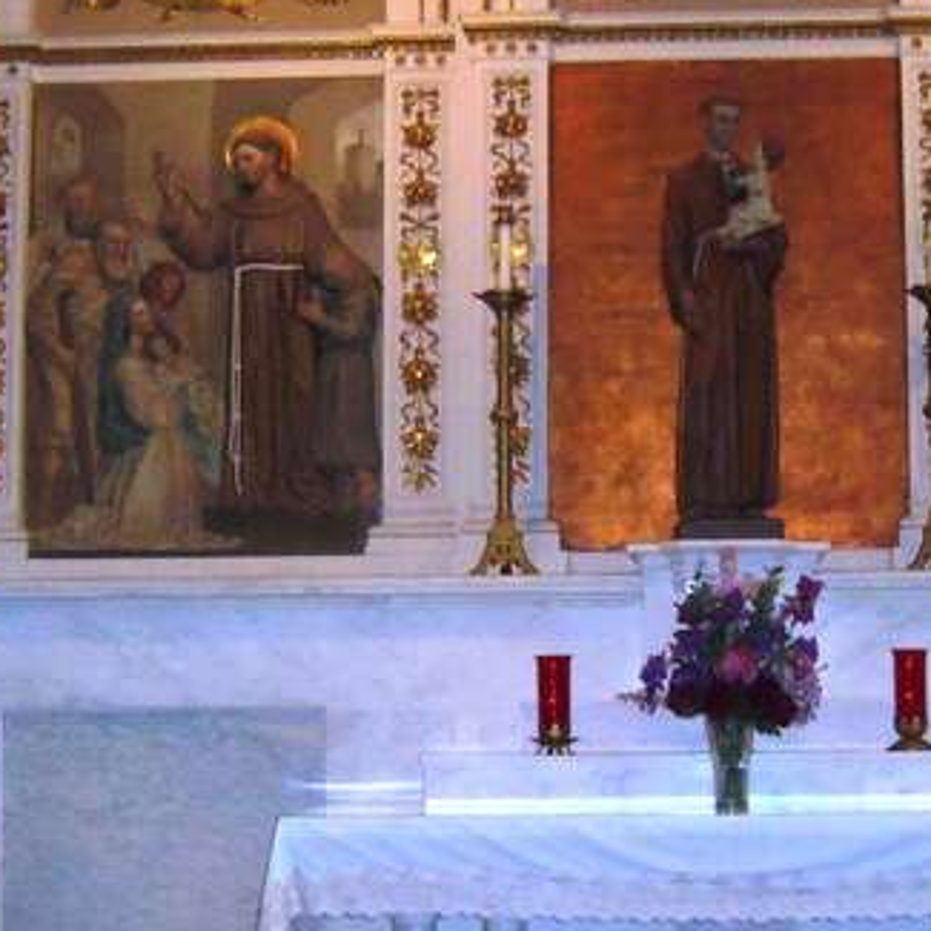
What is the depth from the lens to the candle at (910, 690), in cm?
700.9
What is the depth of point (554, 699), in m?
6.953
